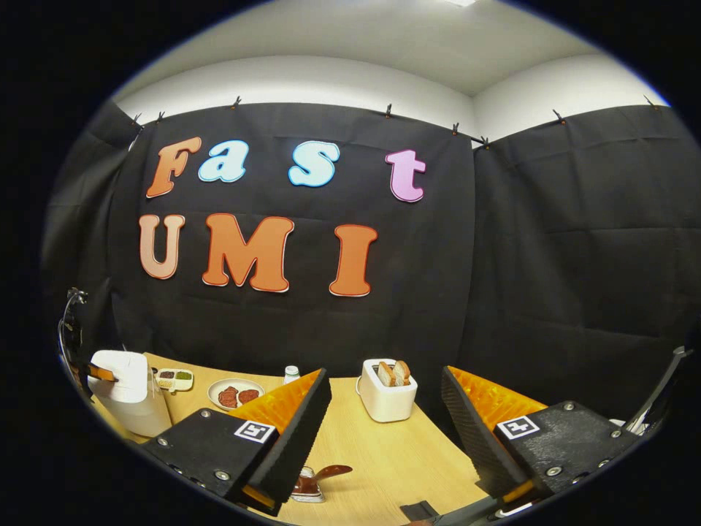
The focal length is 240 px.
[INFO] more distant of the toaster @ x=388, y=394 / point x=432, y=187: Point x=432, y=187
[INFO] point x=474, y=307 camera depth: 38.0 inches
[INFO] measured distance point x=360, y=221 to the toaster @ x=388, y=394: 28.0 inches
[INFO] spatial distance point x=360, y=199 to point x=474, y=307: 29.8 inches
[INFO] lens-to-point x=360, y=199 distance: 36.2 inches
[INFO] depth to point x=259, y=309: 33.9 inches
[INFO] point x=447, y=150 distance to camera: 39.4 inches
